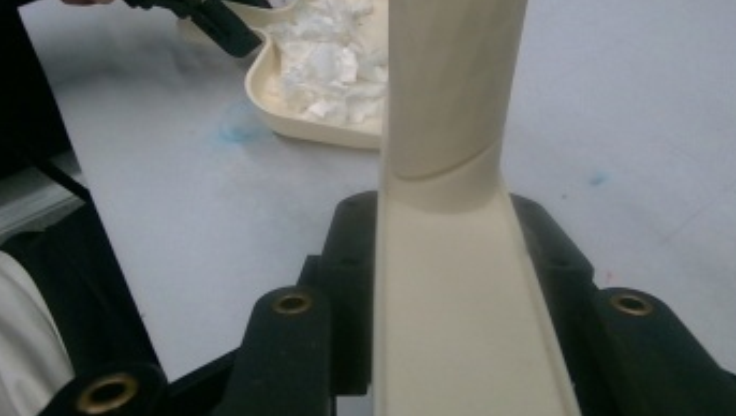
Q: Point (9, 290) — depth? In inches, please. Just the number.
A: 12
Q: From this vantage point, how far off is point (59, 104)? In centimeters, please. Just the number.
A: 34
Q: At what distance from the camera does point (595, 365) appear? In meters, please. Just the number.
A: 0.07
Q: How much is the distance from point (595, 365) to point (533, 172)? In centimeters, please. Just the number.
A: 20
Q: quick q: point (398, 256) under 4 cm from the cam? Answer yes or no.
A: No
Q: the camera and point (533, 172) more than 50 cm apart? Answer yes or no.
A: No
